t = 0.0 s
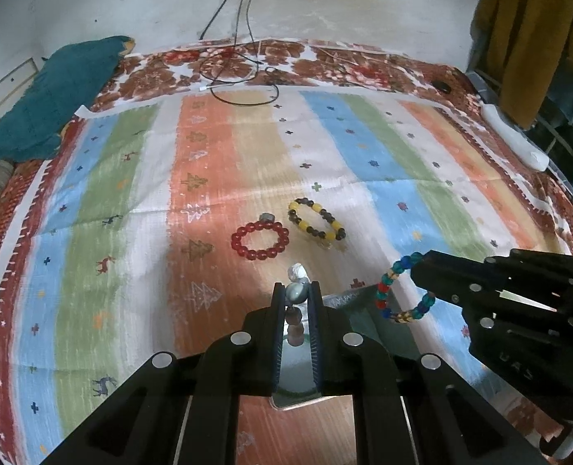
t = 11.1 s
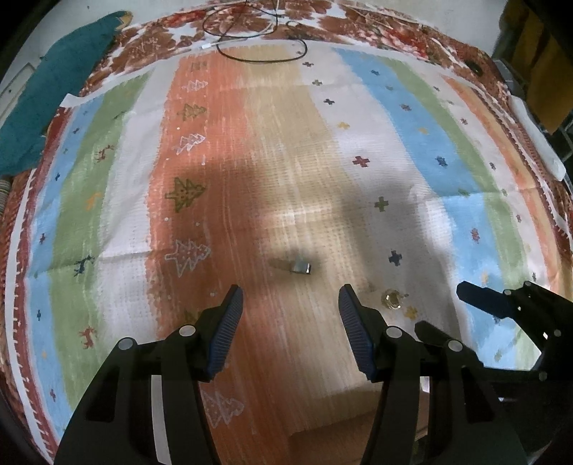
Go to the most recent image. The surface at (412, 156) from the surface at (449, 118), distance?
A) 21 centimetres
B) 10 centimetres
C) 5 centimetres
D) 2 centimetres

A

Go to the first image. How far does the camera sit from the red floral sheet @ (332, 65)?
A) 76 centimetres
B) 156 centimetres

A

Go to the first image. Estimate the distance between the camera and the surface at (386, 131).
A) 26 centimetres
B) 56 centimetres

B

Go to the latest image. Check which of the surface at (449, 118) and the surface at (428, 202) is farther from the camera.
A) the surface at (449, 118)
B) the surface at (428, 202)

A

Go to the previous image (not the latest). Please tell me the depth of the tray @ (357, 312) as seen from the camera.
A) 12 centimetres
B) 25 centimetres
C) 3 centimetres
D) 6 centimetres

B

